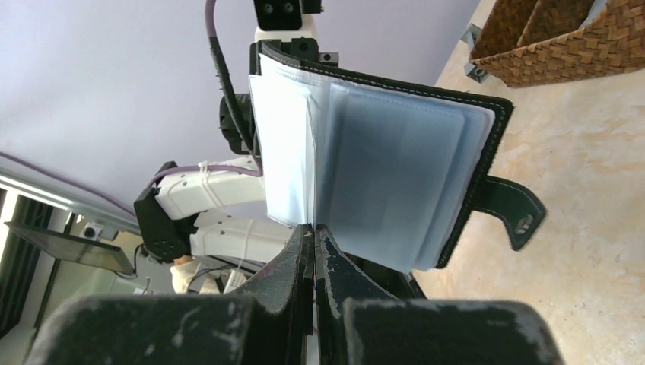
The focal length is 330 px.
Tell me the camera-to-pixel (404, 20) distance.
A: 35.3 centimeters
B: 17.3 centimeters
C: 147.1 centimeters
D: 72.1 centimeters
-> D
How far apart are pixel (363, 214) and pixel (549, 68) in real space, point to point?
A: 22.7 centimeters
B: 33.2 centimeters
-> B
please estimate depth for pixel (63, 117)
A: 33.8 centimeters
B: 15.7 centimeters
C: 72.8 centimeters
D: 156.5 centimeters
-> C
